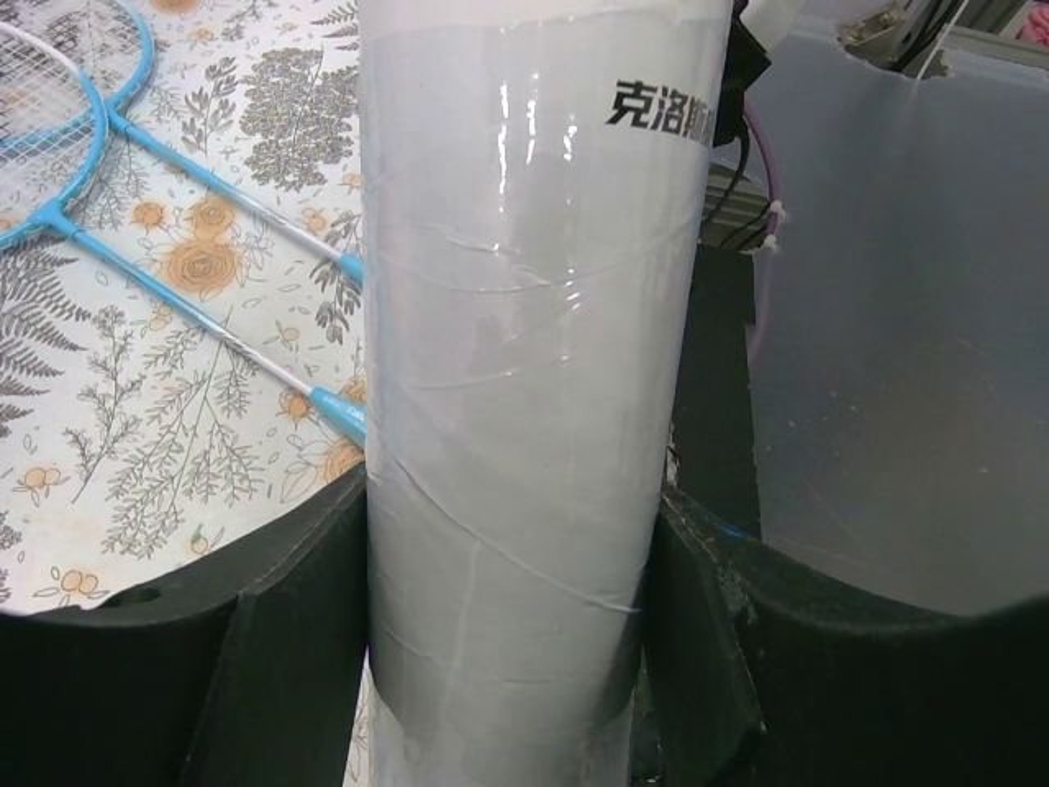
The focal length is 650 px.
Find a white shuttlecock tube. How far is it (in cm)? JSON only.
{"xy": [541, 130], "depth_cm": 8.1}
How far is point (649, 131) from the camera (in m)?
0.08
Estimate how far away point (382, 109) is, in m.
0.09
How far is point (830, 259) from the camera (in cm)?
48.5
